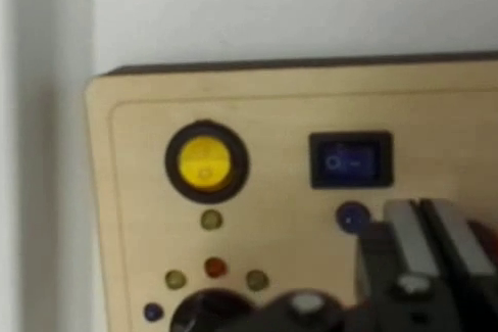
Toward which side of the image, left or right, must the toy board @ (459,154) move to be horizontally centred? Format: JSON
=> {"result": "left"}
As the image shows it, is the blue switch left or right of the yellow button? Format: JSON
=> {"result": "right"}
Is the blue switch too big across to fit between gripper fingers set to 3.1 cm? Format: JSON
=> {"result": false}
